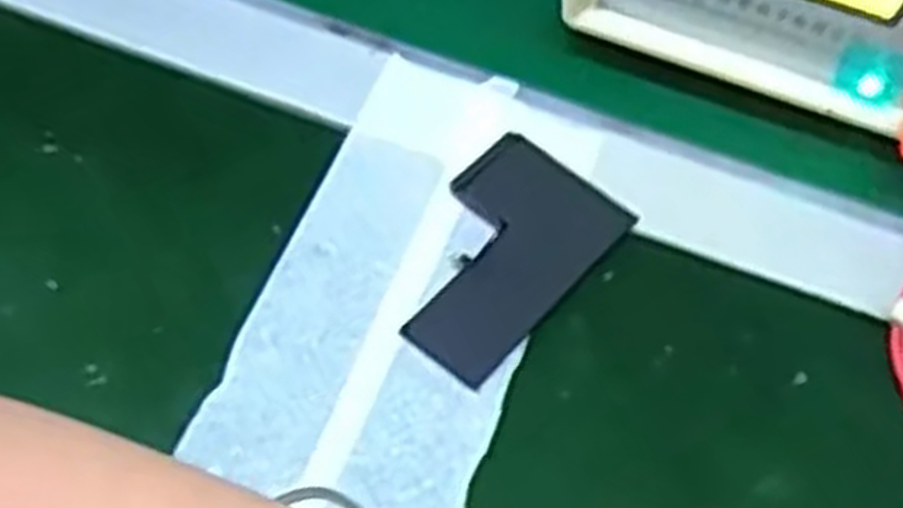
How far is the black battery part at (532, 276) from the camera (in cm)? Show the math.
Opposite edges: (574, 173), (409, 343)
True size ≈ 8.5 cm
Size in the image = √((574 - 409)² + (343 - 173)²) = 237 px
Focal length ≈ 1150 px
Depth = focal length · true size / size in the image = 1150 · 8.5 / 237 = 41.2 cm
